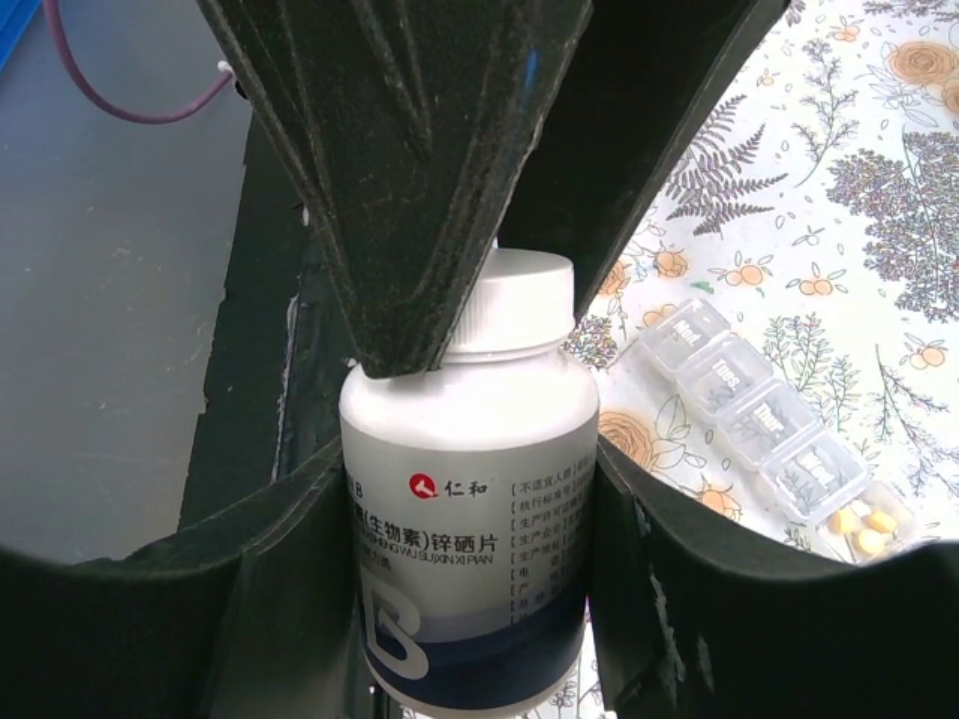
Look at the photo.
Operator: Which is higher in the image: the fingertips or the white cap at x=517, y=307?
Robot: the white cap at x=517, y=307
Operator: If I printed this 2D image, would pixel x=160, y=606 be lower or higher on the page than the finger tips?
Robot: lower
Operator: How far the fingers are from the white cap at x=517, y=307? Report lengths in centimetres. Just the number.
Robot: 6.3
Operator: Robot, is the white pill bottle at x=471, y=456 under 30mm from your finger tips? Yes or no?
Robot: no
